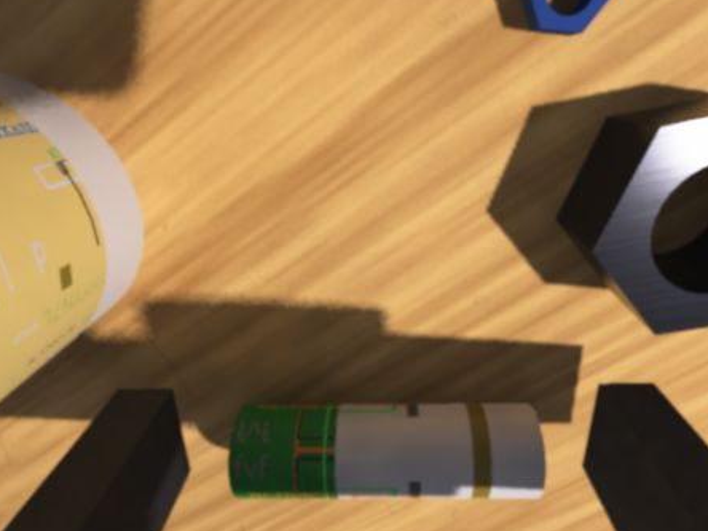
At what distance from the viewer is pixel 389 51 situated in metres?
0.089

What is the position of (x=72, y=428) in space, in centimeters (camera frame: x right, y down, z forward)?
(-7.5, 4.4, 13.1)

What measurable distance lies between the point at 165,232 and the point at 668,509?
10.9 cm

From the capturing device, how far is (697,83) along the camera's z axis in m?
0.087

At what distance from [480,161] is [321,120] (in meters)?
0.034

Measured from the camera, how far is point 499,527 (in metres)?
0.134

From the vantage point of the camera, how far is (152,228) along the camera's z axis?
10.7cm

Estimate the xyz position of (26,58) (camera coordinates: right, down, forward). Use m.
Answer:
(-0.064, -0.041, 0.095)

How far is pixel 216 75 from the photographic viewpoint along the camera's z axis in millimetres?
94

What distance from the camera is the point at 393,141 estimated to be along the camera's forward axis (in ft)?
0.314

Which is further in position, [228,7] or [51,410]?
[51,410]

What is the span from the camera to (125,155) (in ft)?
0.332

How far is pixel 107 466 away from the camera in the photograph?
84 mm

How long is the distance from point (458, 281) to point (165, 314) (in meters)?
0.070

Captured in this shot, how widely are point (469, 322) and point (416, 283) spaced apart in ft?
0.054
